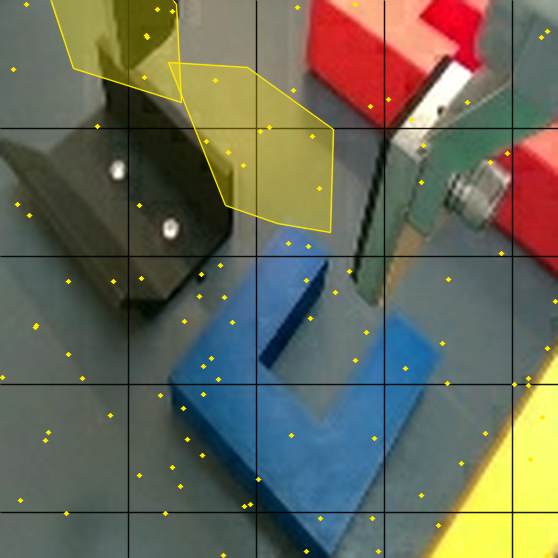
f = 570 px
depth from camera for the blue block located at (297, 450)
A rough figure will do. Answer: 11 in.
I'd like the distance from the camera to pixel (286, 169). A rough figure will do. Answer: 15 in.
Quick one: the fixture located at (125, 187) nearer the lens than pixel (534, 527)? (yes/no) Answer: No.
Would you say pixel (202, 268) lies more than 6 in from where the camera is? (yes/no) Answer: Yes.
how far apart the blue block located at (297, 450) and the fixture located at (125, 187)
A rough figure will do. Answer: 7 in.
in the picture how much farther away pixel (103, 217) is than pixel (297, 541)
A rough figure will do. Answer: 3 in.
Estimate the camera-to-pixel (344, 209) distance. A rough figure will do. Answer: 15 in.
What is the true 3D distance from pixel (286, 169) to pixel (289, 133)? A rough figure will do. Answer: 1 in.
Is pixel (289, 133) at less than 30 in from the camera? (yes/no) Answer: Yes.
